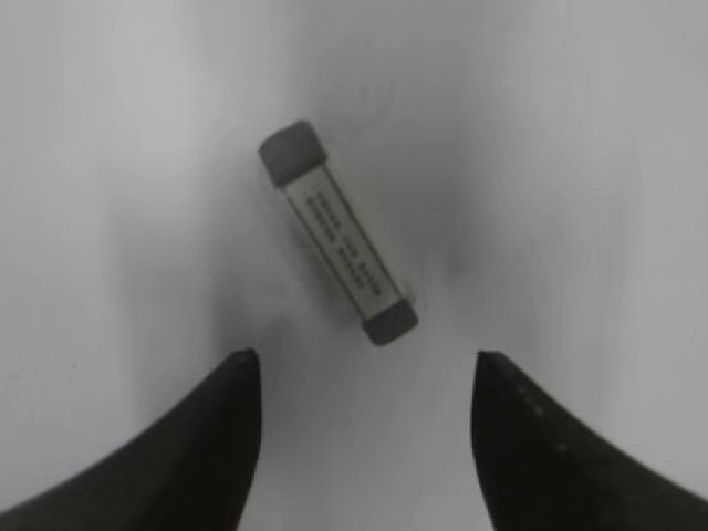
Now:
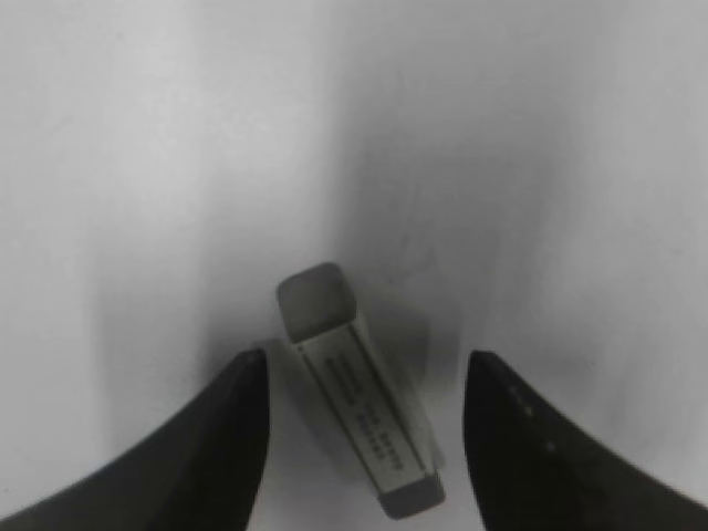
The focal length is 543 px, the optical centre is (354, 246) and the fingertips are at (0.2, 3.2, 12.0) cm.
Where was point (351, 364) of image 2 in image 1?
[328, 202]
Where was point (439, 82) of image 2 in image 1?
out of view
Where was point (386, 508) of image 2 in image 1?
[370, 336]
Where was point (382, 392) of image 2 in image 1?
[357, 227]
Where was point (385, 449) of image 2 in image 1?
[364, 278]
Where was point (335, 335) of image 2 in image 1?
[313, 177]
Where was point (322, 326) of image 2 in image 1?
[301, 170]
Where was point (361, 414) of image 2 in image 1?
[341, 247]
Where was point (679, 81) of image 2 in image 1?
out of view
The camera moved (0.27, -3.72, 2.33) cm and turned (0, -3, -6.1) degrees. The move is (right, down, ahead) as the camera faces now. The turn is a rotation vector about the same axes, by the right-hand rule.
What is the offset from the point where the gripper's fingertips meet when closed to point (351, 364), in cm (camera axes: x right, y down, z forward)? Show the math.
Same point in image 1: (328, 202)
Lens distortion: small
With the camera's turn undone = (328, 202) rotated by (0, 3, 6.1) degrees = (361, 201)
Parallax in y = 201 - 364 = -163 px
Pixels from centre = 201 - 246 = -45 px
Depth = (focal length * move down - pixels from centre * move ahead) / parallax = (543 * (-3.72) - (-45) * 2.33) / (-163) = (-2019.96 - (-104.85)) / (-163) = -1915.11 / (-163) = 11.7 cm
Right of the camera = (x - centre x) * depth / focal length = (351 - 354) * 11.7 / 543 = -0.1 cm
Down from the camera = (y - centre y) * depth / focal length = (364 - 246) * 11.7 / 543 = 2.5 cm
From the fingertips = (right, down, depth) - fingertips = (-0.1, 2.5, 11.7) - (0.2, 3.2, 12.0) = (-0.3, -0.7, -0.3) cm
Between the fingers? yes
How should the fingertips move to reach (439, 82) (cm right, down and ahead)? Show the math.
Same point in image 1: out of view, so can't triangulate
Depth ≈ 10.5 cm
Right of the camera = (x - centre x) * depth / focal length = (439 - 354) * 10.5 / 543 = 1.6 cm
Down from the camera = (y - centre y) * depth / focal length = (82 - 246) * 10.5 / 543 = -3.2 cm
From the fingertips = (right, down, depth) - fingertips = (1.6, -3.2, 10.5) - (0.2, 3.2, 12.0) = (1.4, -6.4, -1.5) cm
Between the fingers? no
